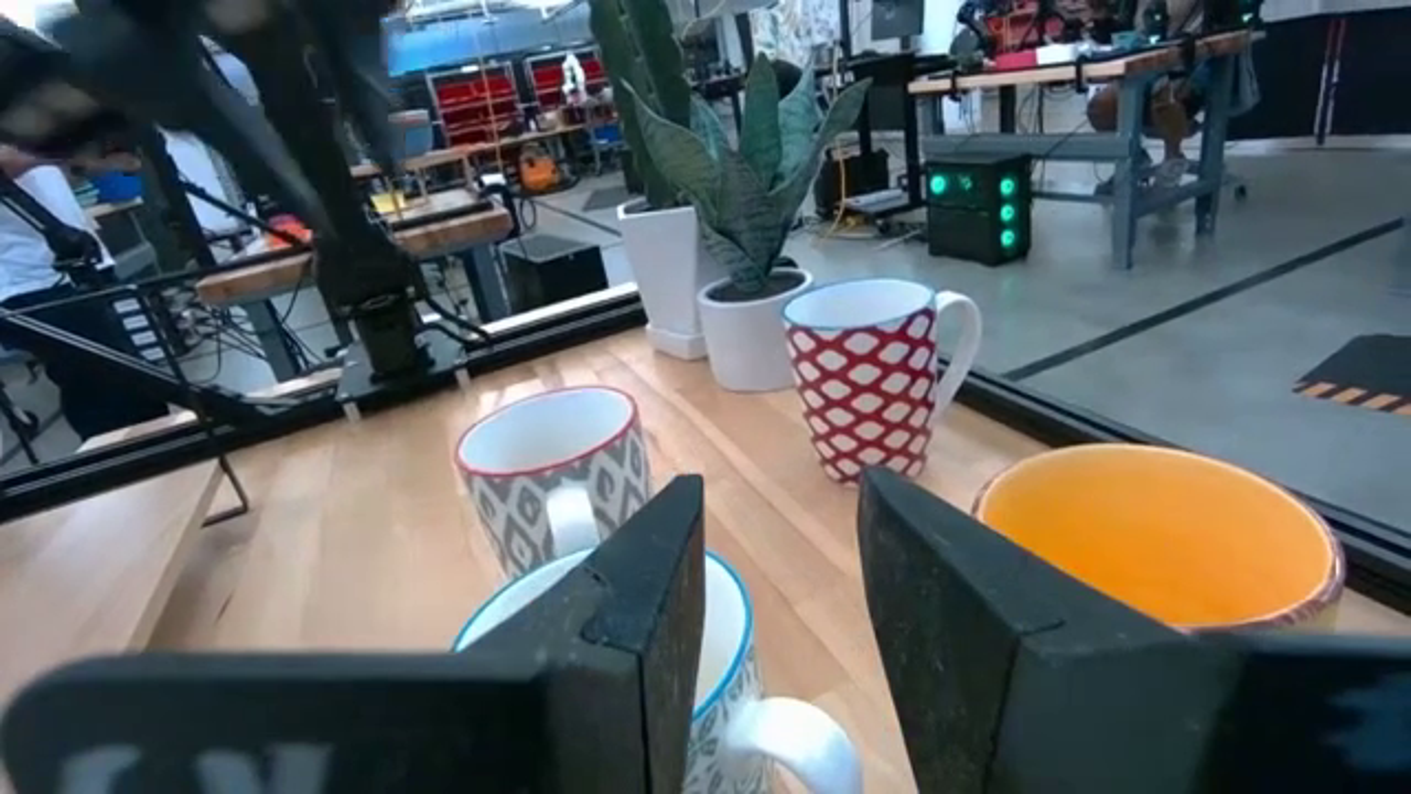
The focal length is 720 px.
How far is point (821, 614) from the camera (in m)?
0.331
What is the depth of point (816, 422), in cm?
41.1
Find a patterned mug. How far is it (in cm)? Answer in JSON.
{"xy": [580, 459], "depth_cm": 29.3}
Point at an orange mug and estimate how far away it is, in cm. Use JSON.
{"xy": [1169, 528], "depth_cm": 22.2}
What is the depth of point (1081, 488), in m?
0.230
